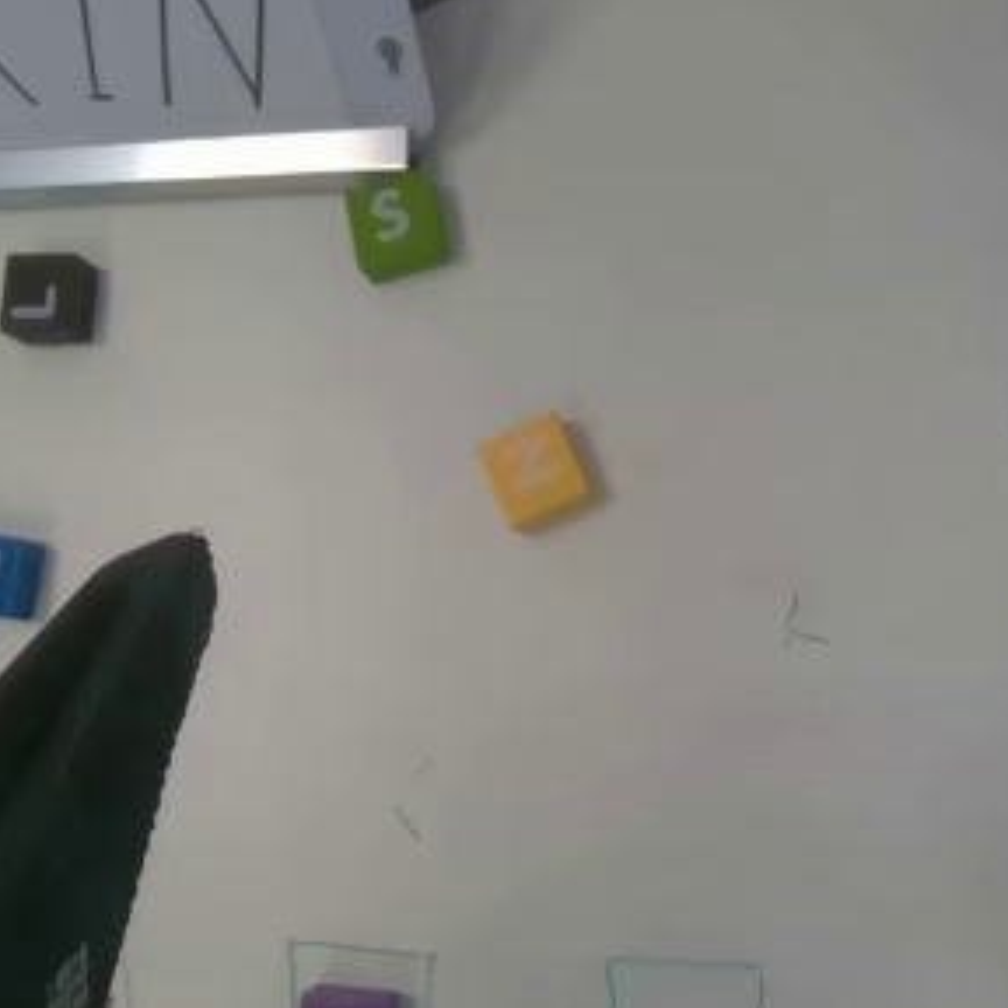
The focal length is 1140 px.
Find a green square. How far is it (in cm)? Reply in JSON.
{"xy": [397, 229], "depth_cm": 38.7}
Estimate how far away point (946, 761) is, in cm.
35.7
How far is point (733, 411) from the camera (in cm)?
37.8
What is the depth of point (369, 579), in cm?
39.8
